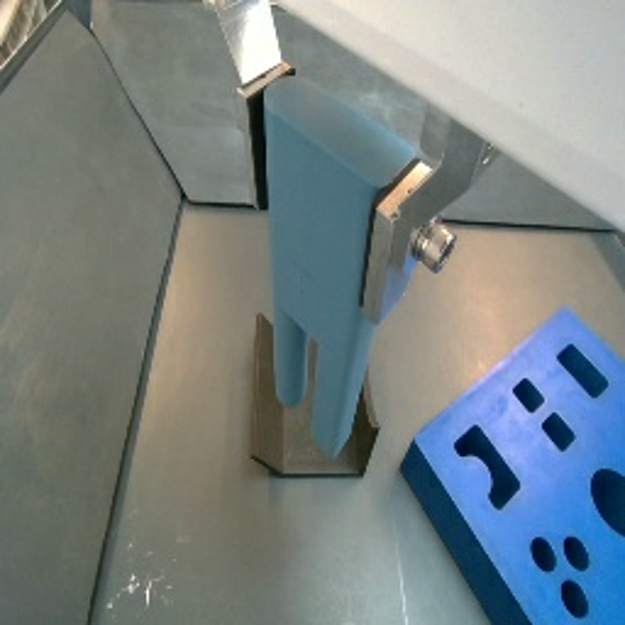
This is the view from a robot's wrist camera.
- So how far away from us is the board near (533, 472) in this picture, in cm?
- approximately 31.9 cm
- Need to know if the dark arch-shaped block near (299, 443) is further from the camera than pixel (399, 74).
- yes
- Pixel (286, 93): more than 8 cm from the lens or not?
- yes
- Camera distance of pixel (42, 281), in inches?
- approximately 13.4 in
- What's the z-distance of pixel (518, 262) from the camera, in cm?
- approximately 51.4 cm
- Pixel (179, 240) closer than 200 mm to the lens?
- no
